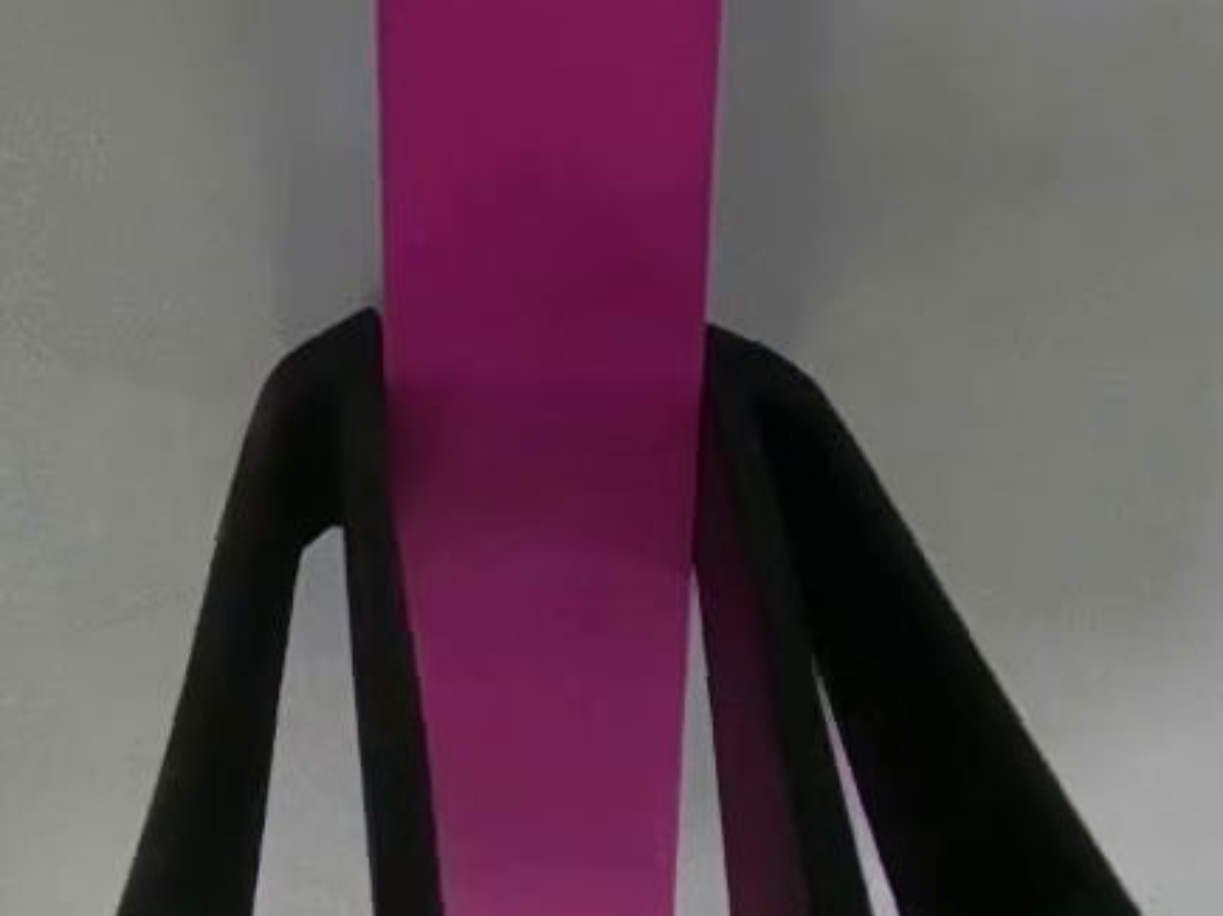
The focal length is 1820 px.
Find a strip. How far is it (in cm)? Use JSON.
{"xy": [556, 26], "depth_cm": 10.0}
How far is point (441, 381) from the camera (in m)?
0.109
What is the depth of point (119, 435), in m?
0.127
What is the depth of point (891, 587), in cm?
9.8
